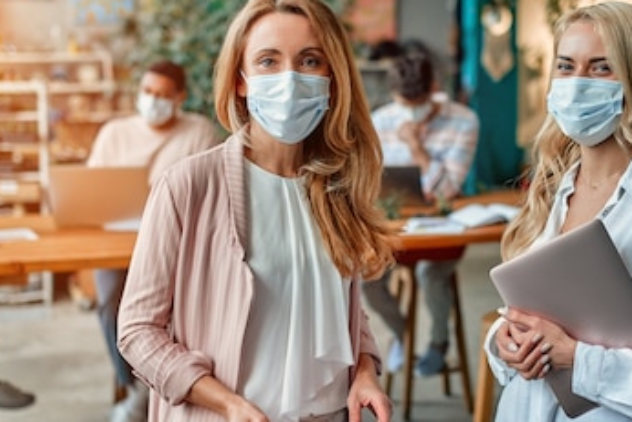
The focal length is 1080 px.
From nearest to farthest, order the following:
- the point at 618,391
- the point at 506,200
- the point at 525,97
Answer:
1. the point at 618,391
2. the point at 506,200
3. the point at 525,97

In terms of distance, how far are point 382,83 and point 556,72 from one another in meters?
8.87

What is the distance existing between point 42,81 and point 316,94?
7.55 metres

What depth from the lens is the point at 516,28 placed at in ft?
34.9

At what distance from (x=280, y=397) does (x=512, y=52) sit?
369 inches

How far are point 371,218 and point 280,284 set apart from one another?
0.24m

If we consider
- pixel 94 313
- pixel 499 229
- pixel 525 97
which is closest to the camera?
pixel 499 229

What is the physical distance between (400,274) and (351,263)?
3954mm

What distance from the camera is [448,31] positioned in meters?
11.1

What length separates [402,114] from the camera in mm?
5406

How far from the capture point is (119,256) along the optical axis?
3.70 m

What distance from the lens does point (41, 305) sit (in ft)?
26.0

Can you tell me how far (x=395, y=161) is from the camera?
5309mm

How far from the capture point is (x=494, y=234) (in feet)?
13.8

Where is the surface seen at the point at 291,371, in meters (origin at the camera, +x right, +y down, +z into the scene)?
(-0.04, 0.26, 1.75)

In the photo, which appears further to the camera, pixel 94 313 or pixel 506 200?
pixel 94 313

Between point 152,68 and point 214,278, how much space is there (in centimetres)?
328

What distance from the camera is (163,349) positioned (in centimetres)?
171

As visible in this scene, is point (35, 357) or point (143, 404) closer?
point (143, 404)

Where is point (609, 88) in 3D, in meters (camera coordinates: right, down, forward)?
(0.49, -0.20, 1.79)

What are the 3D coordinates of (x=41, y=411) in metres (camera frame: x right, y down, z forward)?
(-1.33, 0.98, 5.27)

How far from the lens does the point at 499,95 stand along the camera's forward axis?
10776 mm

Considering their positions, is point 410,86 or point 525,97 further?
point 525,97
